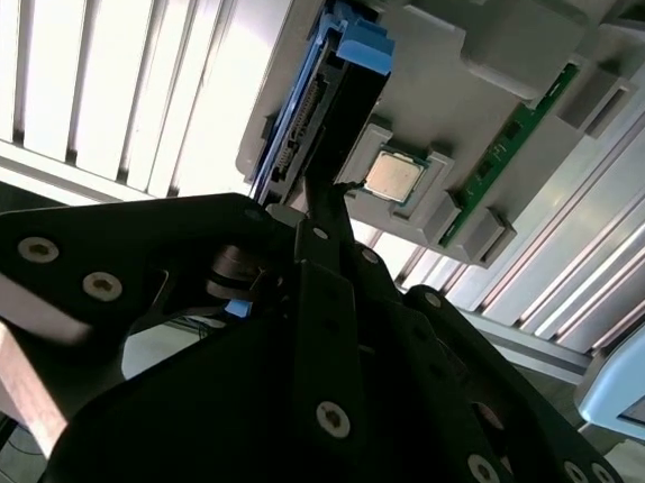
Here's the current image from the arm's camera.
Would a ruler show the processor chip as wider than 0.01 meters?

Yep.

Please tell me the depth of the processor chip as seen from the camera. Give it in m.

Depth: 0.301 meters.

